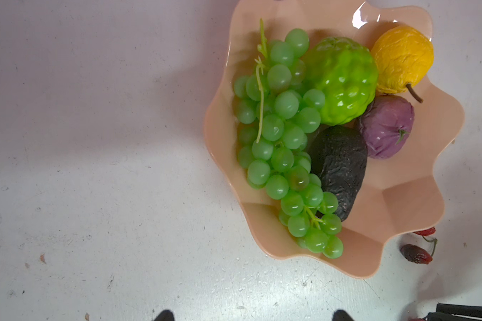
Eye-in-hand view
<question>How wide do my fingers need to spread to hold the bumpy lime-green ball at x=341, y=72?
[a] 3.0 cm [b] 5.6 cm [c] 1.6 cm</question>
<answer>[b]</answer>
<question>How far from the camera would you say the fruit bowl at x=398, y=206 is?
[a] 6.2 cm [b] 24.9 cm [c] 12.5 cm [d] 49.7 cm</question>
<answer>[b]</answer>
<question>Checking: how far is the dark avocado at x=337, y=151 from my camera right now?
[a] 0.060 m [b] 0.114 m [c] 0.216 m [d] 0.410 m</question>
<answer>[c]</answer>
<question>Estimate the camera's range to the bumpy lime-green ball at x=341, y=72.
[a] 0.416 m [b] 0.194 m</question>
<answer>[b]</answer>
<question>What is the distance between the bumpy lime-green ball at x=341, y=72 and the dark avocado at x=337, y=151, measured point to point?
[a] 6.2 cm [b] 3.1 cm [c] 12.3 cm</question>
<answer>[a]</answer>
